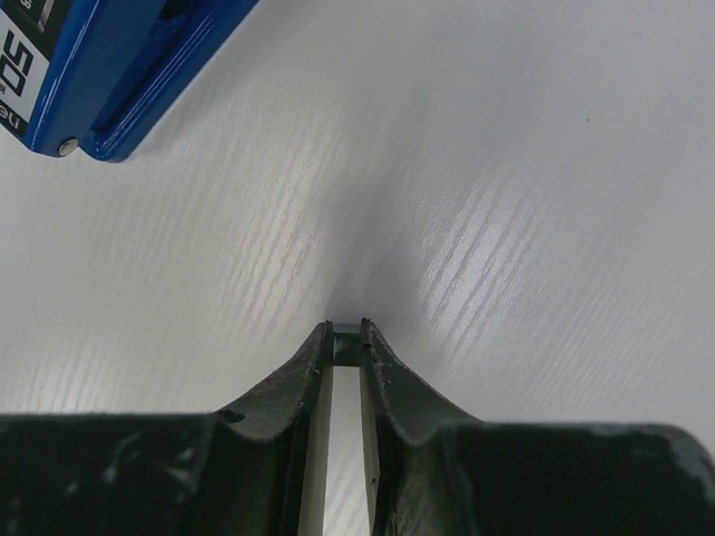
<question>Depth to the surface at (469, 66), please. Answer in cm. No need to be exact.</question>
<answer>12 centimetres</answer>
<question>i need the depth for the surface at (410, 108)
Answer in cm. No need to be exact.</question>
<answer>13 centimetres</answer>
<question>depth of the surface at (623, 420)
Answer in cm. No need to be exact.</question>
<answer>16 centimetres</answer>
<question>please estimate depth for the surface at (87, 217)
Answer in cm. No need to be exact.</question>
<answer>14 centimetres</answer>
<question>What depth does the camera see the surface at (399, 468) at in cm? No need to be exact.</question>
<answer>5 centimetres</answer>
